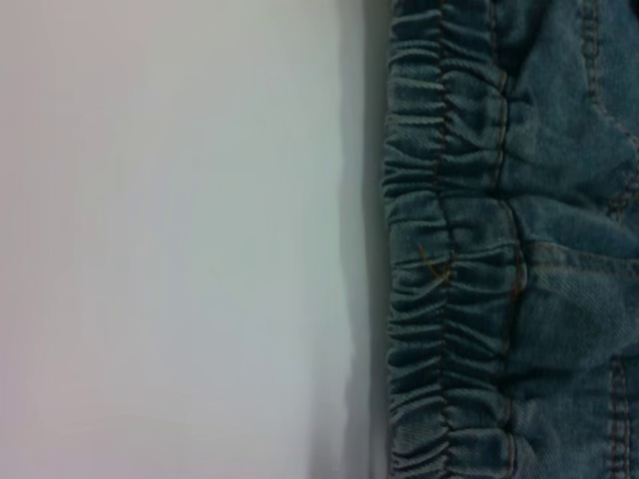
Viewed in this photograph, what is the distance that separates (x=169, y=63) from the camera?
0.176 m

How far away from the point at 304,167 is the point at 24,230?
0.267ft

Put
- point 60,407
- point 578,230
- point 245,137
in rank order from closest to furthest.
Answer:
1. point 60,407
2. point 245,137
3. point 578,230

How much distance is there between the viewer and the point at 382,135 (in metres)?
0.205

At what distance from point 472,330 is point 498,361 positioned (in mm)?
14

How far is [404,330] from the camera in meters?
0.194

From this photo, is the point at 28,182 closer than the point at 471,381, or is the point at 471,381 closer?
the point at 28,182

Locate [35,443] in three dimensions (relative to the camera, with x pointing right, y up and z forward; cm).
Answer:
(-6.8, -4.9, 15.1)

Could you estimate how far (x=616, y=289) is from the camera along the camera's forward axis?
21.7 centimetres

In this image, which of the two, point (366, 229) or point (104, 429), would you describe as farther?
point (366, 229)

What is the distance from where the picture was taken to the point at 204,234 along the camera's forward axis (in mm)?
174

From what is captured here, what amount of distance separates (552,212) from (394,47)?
0.079 metres

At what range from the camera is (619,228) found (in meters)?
0.232

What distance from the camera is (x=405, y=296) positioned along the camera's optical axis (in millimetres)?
196

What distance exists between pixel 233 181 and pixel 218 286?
0.104 feet

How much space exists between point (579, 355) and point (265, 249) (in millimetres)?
113

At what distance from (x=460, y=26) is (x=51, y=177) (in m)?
0.141

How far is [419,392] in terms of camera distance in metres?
0.192

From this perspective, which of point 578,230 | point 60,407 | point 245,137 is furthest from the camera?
point 578,230

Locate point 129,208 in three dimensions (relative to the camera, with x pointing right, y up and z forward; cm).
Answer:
(-5.0, 0.9, 16.6)

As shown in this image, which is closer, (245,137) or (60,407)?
(60,407)

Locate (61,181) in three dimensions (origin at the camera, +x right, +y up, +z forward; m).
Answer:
(-0.065, 0.016, 0.160)

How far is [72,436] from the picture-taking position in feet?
0.506
